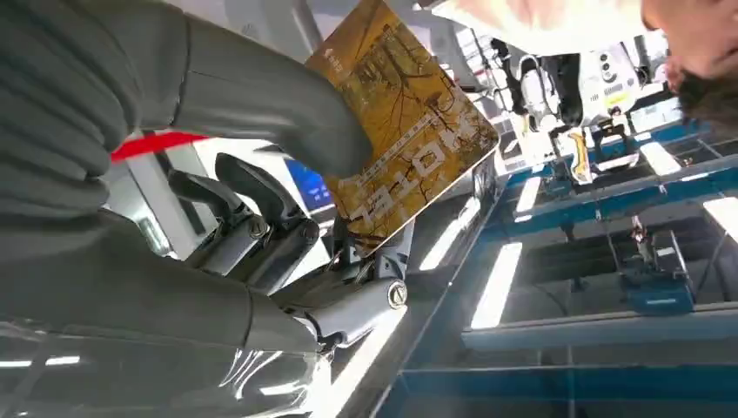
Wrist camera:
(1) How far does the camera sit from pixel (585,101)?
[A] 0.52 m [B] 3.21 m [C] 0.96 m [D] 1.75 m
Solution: [D]
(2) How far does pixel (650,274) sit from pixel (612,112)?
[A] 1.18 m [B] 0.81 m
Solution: [B]
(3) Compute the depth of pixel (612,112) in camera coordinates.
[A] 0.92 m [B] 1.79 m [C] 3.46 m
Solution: [B]
